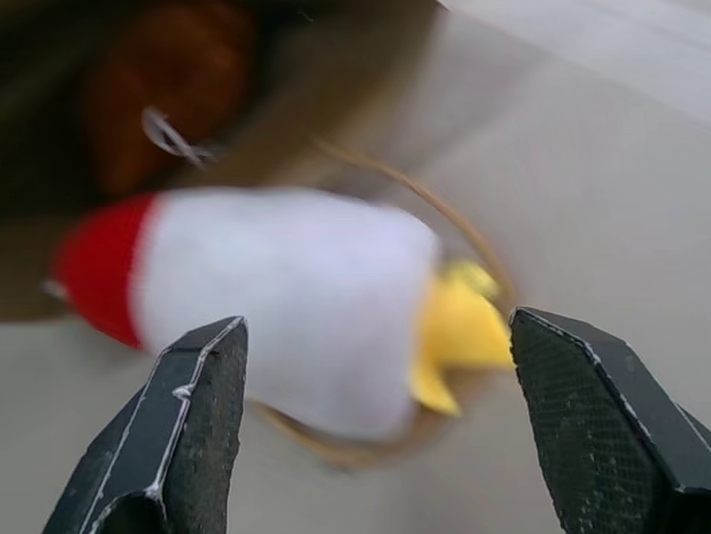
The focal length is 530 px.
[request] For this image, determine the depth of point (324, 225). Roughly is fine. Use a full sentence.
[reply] In camera coordinates, point (324, 225) has a depth of 140 millimetres.
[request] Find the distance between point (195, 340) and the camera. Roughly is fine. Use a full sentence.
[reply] From the viewpoint of this photo, point (195, 340) is 83 millimetres away.
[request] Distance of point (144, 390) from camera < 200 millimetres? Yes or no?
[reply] yes
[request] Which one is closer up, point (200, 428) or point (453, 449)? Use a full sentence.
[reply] Between point (200, 428) and point (453, 449), the one that comes first in depth is point (200, 428).
